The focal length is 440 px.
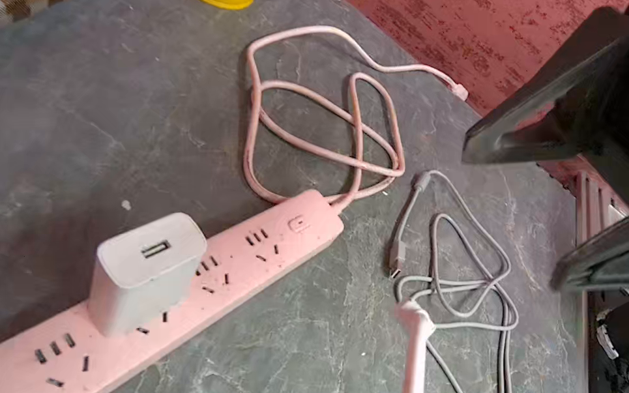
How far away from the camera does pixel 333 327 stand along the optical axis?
1.152ft

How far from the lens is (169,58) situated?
0.438 m

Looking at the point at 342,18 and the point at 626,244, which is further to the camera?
the point at 342,18

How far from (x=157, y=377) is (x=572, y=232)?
546 mm

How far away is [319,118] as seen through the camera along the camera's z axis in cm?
48.0

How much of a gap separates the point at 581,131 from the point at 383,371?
23.6 cm

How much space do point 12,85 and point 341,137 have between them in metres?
0.267

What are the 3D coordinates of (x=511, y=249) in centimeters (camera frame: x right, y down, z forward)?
(23.7, 6.1, 49.4)

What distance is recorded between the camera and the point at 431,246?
442 mm

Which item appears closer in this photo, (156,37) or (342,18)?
(156,37)

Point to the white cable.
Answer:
[410,370]

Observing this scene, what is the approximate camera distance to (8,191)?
12.59 inches

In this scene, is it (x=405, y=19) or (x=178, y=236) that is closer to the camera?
(x=178, y=236)

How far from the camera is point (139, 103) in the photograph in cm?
39.7

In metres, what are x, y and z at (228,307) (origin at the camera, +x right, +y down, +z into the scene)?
(-0.051, 0.066, 0.303)

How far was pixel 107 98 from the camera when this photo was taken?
0.387m

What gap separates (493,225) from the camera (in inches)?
19.90

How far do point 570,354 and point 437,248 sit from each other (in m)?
0.189
